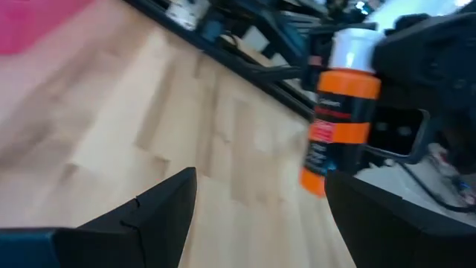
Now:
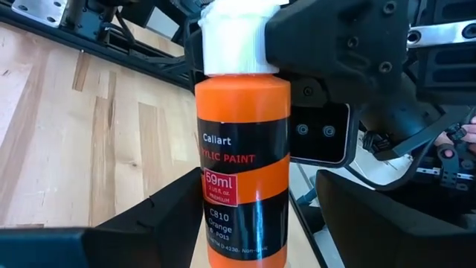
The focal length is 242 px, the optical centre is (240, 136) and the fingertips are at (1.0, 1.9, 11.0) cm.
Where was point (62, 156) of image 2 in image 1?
[182, 121]
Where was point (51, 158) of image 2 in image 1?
[176, 120]
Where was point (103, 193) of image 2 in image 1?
[203, 156]
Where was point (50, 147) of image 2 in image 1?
[176, 114]
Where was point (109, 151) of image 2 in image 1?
[211, 127]
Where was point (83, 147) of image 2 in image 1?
[195, 118]
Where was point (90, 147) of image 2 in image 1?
[199, 120]
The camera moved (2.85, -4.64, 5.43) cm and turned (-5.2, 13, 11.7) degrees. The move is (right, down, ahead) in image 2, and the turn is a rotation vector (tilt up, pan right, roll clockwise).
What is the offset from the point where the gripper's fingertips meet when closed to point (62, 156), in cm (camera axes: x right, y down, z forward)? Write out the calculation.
In image 1: (182, 121)
Lens distortion: small
Without the rotation = (182, 121) rotated by (5.2, -13, -11.7) degrees = (115, 116)
Disparity in x = 115 - 62 = 53 px
Pixels from centre = 115 - 240 = -125 px
Depth = (focal length * move right - pixels from centre * move ahead) / disparity = (242 * 2.85 - (-125) * 5.43) / 53 = (689.7 - (-678.75)) / 53 = 1368.45 / 53 = 25.8 cm
Right of the camera ~ -19.2 cm
Down from the camera ~ 2.2 cm
Offset = (right, down, depth) - fingertips = (-19.2, 2.2, 25.8) - (1.0, 1.9, 11.0) = (-20.2, 0.3, 14.8) cm
Between the fingers? no
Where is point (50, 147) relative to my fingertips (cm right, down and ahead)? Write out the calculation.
In image 1: (176, 114)
Lens distortion: small
Without the rotation = (176, 114) rotated by (5.2, -13, -11.7) degrees = (106, 109)
Disparity in x = 106 - 50 = 56 px
Pixels from centre = 106 - 240 = -134 px
Depth = (focal length * move right - pixels from centre * move ahead) / disparity = (242 * 2.85 - (-134) * 5.43) / 56 = (689.7 - (-727.62)) / 56 = 1417.32 / 56 = 25.3 cm
Right of the camera ~ -20.1 cm
Down from the camera ~ 1.2 cm
Offset = (right, down, depth) - fingertips = (-20.1, 1.2, 25.3) - (1.0, 1.9, 11.0) = (-21.1, -0.7, 14.3) cm
Between the fingers? no
